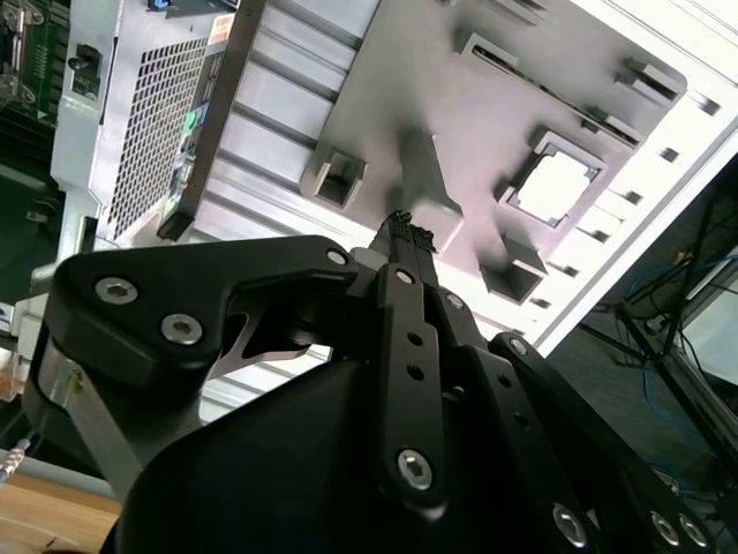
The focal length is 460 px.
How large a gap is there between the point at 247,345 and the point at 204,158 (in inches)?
11.11

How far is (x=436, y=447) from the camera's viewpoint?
69mm

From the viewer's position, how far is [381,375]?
8.0 centimetres

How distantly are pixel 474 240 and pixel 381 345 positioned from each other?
0.316 m

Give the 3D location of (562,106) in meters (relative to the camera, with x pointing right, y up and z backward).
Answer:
(0.141, 0.122, -0.329)

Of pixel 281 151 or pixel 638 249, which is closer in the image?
pixel 281 151

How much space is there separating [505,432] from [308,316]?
5.1cm

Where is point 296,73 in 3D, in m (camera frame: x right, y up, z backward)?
(-0.051, 0.146, -0.331)

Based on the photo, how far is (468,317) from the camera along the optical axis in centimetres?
12.1

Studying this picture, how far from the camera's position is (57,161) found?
19.3 centimetres

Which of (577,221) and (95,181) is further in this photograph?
(577,221)

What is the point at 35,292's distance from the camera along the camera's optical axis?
0.784ft

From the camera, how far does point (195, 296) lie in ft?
0.266

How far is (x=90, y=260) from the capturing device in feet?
0.252

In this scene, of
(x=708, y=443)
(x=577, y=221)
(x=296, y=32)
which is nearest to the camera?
(x=296, y=32)

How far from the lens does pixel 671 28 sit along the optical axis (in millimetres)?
305

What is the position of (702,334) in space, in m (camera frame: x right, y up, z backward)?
(0.968, -0.171, -1.304)

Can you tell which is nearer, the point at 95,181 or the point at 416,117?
the point at 95,181

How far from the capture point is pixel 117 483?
68 mm

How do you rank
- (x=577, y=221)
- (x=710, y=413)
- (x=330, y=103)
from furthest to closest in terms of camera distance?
(x=710, y=413), (x=577, y=221), (x=330, y=103)

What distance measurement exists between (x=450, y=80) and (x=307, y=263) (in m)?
0.267

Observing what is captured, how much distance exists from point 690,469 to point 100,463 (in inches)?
90.87

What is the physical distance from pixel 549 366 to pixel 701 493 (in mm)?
2393
